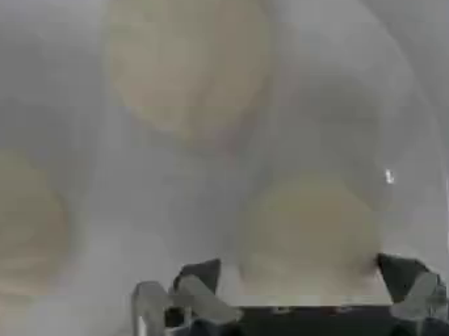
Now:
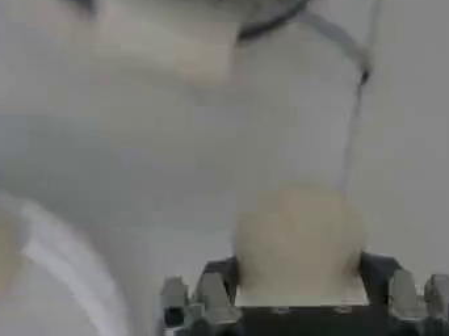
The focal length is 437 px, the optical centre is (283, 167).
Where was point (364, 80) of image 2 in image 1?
out of view
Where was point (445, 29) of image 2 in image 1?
out of view
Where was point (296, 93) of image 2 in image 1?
out of view
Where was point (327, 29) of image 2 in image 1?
out of view
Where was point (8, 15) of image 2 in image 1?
out of view
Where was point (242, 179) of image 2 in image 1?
out of view
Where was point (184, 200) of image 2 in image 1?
out of view
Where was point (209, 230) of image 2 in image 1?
out of view
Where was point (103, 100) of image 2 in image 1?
out of view
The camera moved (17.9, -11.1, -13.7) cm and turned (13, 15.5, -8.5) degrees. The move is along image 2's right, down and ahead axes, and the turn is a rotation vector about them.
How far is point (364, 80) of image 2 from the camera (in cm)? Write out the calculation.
In image 1: out of view, so can't triangulate
Estimated depth ≈ 56.9 cm
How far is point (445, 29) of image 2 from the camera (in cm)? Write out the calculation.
In image 1: out of view, so can't triangulate
Estimated depth ≈ 62.1 cm
